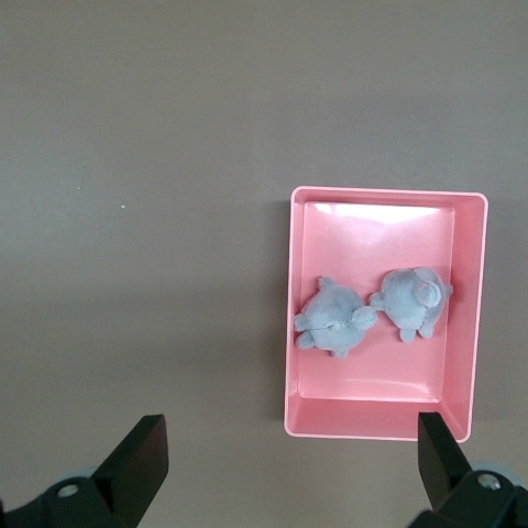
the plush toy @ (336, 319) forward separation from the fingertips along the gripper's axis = 39.5 cm
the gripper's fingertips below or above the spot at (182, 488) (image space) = above
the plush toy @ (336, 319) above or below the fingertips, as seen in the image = above
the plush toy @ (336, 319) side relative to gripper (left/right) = right
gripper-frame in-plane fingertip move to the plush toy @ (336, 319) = right 3.5 cm, then down 5.7 cm
